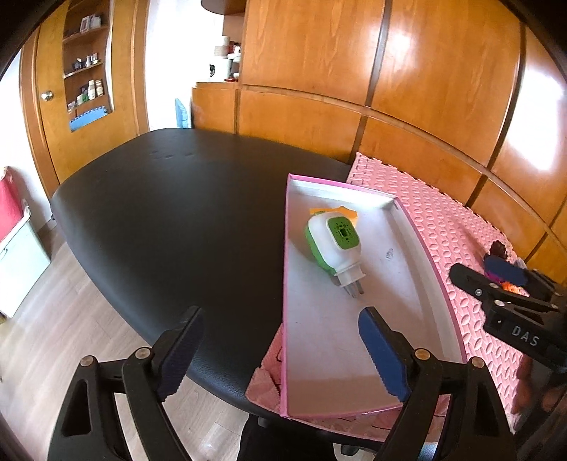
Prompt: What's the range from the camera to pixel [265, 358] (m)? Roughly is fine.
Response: about 0.17 meters

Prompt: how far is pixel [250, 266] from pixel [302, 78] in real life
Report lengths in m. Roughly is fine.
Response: about 0.52 meters

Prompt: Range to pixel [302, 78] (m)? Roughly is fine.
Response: about 0.45 meters

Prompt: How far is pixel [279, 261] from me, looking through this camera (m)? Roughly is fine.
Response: about 0.27 meters

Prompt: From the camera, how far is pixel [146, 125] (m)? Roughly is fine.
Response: about 1.36 meters

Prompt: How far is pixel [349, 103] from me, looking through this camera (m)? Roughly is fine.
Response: about 0.45 meters

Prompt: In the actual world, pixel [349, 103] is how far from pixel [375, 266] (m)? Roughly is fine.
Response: about 0.45 meters

